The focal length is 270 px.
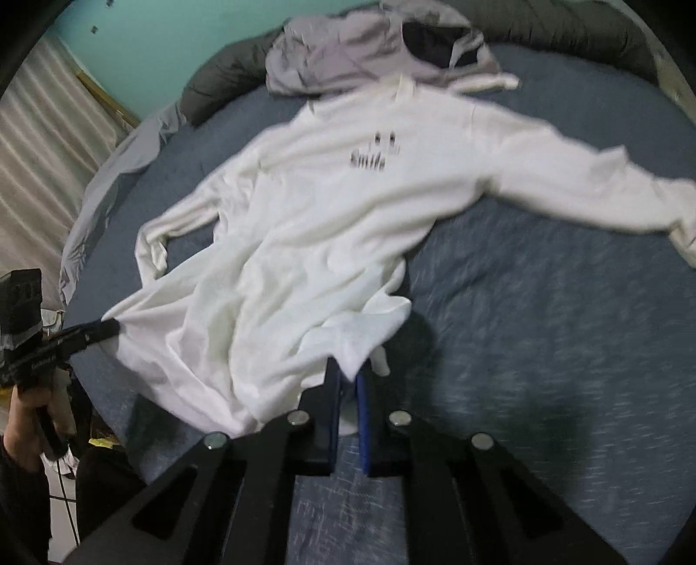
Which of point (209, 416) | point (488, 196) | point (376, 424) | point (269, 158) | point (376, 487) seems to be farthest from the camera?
point (269, 158)

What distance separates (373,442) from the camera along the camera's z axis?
0.230ft

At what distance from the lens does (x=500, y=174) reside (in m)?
0.21

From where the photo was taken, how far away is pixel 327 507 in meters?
0.15

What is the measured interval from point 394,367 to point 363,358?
0.277 ft

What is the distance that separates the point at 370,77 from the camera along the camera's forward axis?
399mm

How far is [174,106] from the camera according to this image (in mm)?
885

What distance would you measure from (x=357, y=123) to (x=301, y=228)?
0.21 meters

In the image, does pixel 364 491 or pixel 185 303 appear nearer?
pixel 364 491

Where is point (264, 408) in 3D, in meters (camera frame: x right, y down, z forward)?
(-0.054, 0.069, 0.157)

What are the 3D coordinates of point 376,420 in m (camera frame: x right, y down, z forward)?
(0.009, 0.038, 0.079)

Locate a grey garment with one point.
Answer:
(348, 56)

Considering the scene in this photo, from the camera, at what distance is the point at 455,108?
28.1 cm

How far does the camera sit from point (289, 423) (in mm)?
77

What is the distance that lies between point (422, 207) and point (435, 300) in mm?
90

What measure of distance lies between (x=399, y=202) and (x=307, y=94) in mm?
478

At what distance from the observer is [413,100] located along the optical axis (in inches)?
12.45

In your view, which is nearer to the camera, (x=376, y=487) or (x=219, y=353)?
(x=376, y=487)
